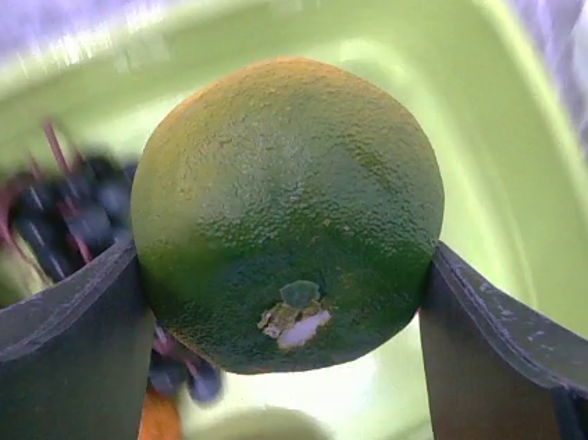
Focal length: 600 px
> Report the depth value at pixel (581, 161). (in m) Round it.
~0.25 m
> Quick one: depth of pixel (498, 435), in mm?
~78 mm
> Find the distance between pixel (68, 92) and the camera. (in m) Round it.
~0.28 m
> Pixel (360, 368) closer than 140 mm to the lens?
no
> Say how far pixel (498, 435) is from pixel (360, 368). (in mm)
~268 mm
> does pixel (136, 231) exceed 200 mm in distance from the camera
no
